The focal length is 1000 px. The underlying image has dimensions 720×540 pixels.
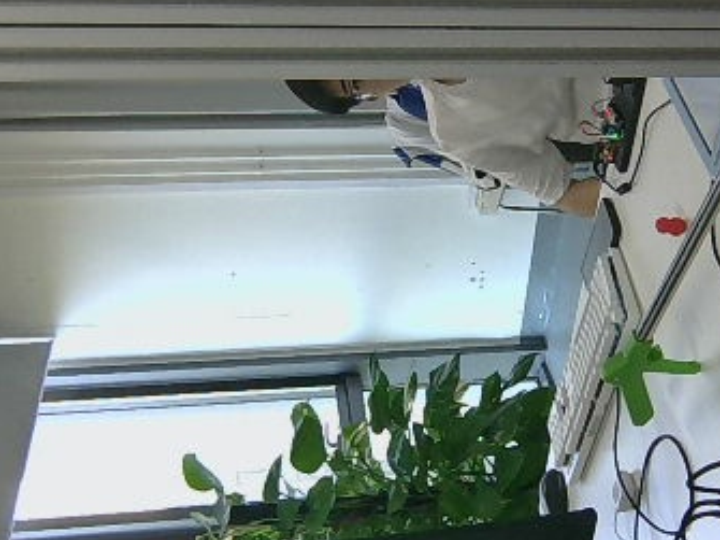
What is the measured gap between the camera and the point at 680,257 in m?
0.993

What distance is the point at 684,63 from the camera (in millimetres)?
576

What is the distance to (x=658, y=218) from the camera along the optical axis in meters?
1.168

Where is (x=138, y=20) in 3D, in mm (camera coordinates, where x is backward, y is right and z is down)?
(-540, -115, -131)

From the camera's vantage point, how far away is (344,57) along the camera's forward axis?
0.557 m

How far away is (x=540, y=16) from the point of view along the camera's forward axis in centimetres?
55.2

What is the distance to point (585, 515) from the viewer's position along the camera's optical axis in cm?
111.5

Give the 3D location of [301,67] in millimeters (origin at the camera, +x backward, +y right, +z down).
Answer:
(-559, -32, -112)

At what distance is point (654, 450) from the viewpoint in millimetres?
1274

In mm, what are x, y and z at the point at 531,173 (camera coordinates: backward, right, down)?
(-1790, 310, -175)

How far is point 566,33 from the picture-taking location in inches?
22.02

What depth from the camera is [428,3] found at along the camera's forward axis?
0.546m
